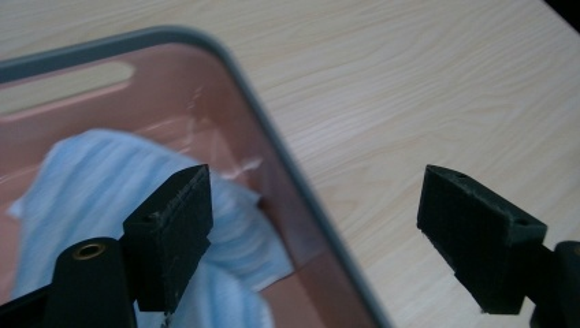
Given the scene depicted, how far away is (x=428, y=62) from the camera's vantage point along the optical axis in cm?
34.9

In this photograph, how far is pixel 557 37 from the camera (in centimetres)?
42.0

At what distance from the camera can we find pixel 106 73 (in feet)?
0.863

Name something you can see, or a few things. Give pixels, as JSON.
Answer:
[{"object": "folded cloth", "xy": [96, 185]}]

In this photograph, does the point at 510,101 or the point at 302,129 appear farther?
the point at 510,101

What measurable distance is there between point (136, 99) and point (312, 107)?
154 mm

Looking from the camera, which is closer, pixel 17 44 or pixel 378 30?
pixel 17 44

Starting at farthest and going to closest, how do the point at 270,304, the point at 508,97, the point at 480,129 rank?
the point at 508,97 → the point at 480,129 → the point at 270,304

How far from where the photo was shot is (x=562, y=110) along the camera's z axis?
0.359 metres

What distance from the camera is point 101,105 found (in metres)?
0.205

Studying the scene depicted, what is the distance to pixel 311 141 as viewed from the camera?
0.274 metres

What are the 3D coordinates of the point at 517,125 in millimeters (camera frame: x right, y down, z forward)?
(259, -45, 335)

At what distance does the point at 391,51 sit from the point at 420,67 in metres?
0.038

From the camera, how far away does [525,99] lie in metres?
0.355

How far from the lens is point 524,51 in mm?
394

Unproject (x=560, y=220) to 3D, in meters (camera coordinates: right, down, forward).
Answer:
(0.267, 0.056, 0.291)

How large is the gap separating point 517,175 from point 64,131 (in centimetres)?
40.7

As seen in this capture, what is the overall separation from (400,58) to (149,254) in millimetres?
350
